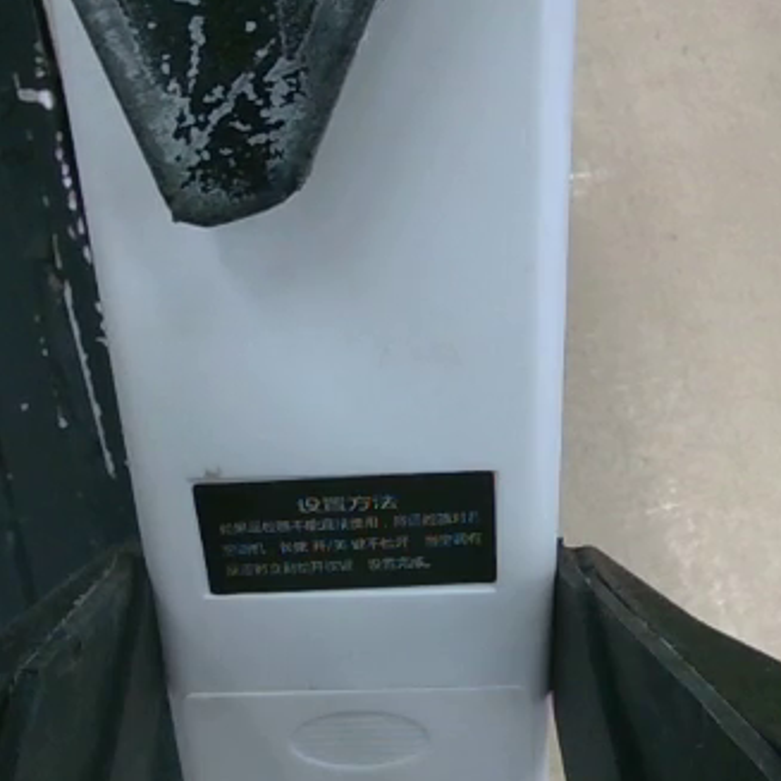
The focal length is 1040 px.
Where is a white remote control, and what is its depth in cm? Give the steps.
Position in the image: (335, 330)
Edges: (125, 422), (561, 348)
Span in the image = sqrt((561 - 125)^2 + (422 - 348)^2) = 442 px
Physical span ≈ 5.1 cm
Depth = focal length * physical span / span in the image = 1040 * 5.1 / 442 = 12.0 cm
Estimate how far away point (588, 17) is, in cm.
35.8
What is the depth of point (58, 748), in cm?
8.8
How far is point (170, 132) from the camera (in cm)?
9.4
